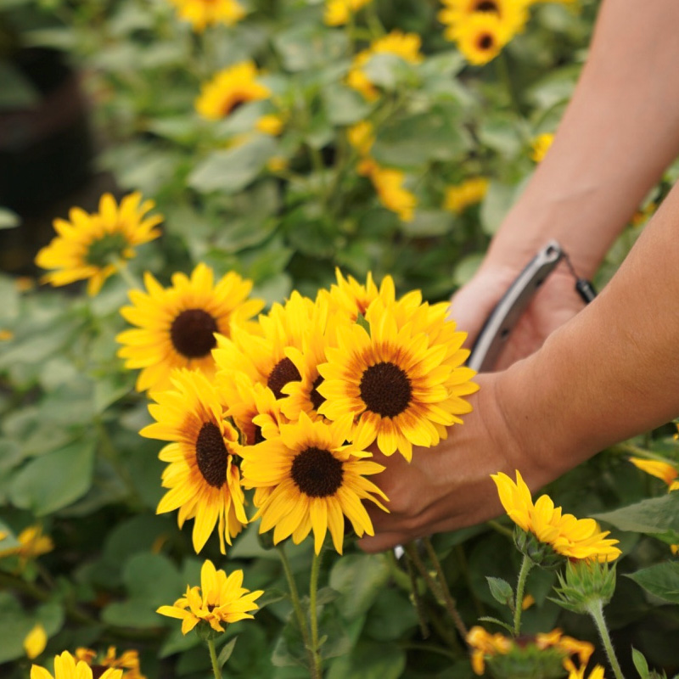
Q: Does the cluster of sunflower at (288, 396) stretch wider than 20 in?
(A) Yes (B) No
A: B
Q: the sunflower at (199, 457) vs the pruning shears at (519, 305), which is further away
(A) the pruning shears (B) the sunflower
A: A
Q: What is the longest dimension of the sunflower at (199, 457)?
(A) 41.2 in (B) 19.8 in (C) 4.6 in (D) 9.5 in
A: C
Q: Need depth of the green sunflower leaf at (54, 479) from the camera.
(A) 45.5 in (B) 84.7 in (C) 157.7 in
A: A
